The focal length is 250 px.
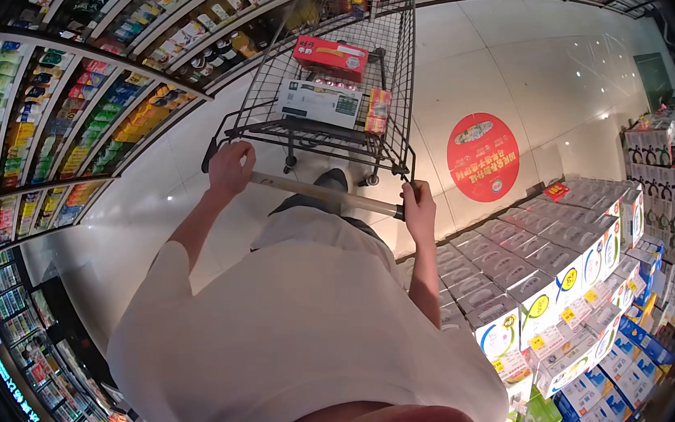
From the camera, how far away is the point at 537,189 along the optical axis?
51.95 inches

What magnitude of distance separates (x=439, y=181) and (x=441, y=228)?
31.0 centimetres

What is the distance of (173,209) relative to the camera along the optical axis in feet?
4.90

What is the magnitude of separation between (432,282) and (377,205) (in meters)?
0.20

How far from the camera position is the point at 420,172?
1.45 m

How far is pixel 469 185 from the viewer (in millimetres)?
1394

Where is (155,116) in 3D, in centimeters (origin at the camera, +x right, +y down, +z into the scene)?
(-113.9, -58.9, 119.4)

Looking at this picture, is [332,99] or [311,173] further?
[311,173]

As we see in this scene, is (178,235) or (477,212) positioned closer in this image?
(178,235)

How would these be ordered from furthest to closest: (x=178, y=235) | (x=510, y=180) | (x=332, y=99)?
(x=510, y=180) → (x=332, y=99) → (x=178, y=235)

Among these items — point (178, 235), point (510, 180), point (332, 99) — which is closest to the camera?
point (178, 235)

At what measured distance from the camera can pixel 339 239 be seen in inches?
20.06

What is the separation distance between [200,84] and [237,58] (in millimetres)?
268

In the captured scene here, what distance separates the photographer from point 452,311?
82.2 cm

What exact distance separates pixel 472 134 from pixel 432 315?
1270 millimetres

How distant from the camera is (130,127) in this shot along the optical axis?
1137mm

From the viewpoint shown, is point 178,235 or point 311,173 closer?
point 178,235

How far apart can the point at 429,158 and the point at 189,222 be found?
1.32 metres

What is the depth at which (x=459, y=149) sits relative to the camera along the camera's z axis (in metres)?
1.36

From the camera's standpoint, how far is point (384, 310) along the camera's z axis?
0.27m

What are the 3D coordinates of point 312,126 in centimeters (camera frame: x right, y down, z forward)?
(-7.9, -26.7, 76.8)

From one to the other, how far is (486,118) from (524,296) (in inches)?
44.63

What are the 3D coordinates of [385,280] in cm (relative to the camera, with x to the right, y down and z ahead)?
(7.1, 10.2, 35.6)
